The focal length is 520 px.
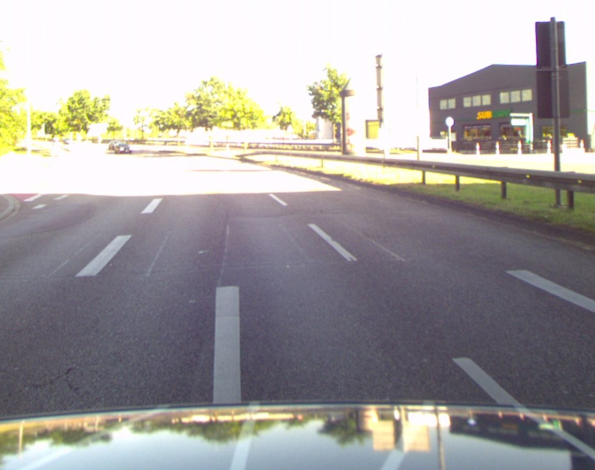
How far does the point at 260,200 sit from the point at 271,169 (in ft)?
49.8

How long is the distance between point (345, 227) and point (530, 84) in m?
43.3

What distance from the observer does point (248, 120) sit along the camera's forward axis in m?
49.3

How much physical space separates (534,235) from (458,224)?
1.60m

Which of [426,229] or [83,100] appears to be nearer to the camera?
[426,229]

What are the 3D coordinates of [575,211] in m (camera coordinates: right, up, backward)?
(5.33, 0.53, -10.56)

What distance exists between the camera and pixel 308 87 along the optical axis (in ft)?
180

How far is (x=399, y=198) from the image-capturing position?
1405 cm

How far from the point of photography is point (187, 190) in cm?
1890

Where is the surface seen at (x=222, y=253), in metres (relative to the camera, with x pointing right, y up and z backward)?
(-1.18, -0.25, -7.99)

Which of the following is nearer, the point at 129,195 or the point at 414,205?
the point at 414,205

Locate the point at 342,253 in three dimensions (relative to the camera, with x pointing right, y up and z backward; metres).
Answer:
(0.63, -0.22, -7.85)

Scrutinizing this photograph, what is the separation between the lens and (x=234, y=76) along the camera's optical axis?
163 feet

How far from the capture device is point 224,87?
57.6m

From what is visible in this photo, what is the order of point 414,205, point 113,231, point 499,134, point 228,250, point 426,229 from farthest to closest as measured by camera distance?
point 499,134, point 414,205, point 113,231, point 426,229, point 228,250

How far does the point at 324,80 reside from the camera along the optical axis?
52.7 meters

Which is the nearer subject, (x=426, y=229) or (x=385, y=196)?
(x=426, y=229)

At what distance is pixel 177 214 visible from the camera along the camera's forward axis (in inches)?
493

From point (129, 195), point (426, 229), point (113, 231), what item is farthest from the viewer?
point (129, 195)

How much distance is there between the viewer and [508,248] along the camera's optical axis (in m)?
8.00

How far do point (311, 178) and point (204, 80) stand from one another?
4182 cm

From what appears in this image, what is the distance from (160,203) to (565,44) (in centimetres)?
1069

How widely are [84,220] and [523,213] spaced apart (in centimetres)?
933
